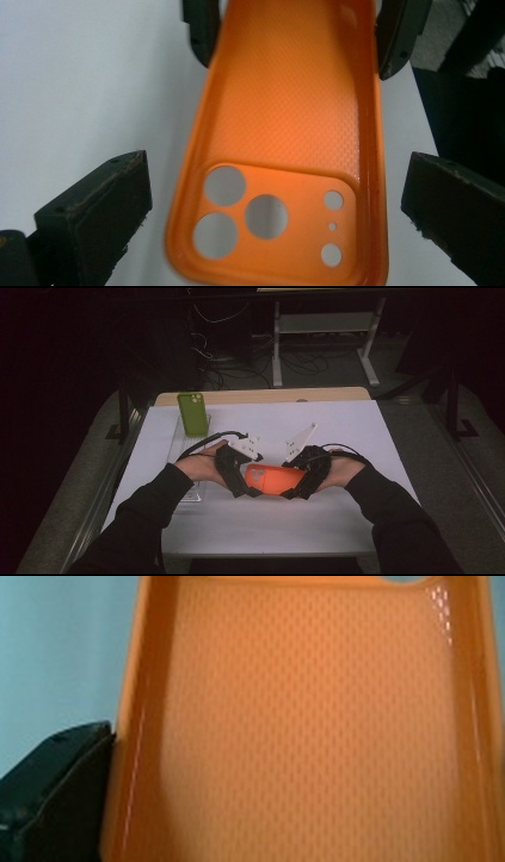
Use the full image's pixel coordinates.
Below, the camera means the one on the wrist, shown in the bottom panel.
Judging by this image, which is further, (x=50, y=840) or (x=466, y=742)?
(x=466, y=742)

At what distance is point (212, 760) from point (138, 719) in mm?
16

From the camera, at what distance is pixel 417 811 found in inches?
3.45

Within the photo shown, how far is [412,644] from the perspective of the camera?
9.8cm

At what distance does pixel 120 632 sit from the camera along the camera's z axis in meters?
0.218

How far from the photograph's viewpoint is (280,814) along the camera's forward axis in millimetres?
88

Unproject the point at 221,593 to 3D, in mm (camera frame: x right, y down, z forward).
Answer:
(-6, -26, 103)

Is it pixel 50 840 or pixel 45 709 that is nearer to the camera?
pixel 50 840

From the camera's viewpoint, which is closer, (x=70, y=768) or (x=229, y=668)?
(x=70, y=768)

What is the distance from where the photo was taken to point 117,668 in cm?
21.3

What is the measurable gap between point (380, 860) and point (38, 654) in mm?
180

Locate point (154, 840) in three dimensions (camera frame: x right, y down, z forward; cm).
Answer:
(-1.7, 2.1, 8.7)

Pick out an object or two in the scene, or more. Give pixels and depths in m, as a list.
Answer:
- case [308, 723]: 0.093 m

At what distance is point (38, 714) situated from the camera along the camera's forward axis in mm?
207

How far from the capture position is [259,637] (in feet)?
0.326

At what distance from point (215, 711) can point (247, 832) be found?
23 mm

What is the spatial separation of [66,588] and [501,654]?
0.192m

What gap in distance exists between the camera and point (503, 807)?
8.3 centimetres
